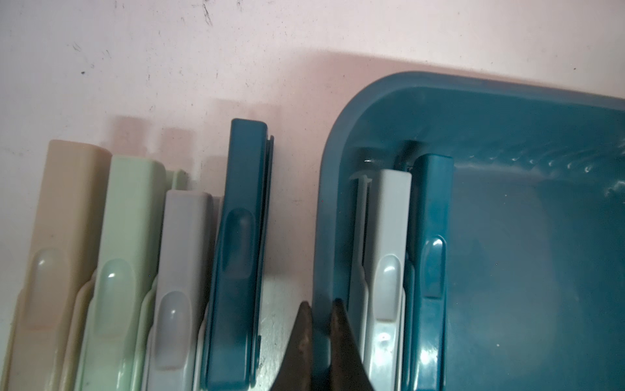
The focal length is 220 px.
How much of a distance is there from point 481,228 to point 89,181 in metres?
0.250

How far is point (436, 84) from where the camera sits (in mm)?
104

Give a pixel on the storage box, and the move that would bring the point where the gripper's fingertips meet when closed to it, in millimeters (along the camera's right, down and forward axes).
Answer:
[507,94], offset (99, -98, 16)

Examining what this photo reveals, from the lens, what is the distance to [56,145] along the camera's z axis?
105 mm

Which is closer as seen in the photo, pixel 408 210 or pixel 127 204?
pixel 127 204

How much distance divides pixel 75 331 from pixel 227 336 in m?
0.068

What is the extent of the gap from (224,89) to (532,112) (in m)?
0.191

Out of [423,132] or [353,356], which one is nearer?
[353,356]

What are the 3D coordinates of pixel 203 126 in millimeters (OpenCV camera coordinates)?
(-74, -43, 149)

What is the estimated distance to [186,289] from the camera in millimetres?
109

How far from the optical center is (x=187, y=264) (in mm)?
110

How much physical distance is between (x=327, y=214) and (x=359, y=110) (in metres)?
0.046

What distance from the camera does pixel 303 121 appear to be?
0.530 feet

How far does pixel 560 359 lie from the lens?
0.169 m

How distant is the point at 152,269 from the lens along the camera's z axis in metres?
0.112

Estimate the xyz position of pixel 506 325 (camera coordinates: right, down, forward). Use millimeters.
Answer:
(147, 94, 165)

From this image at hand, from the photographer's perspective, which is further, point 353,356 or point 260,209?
point 260,209

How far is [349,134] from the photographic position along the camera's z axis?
0.324 ft
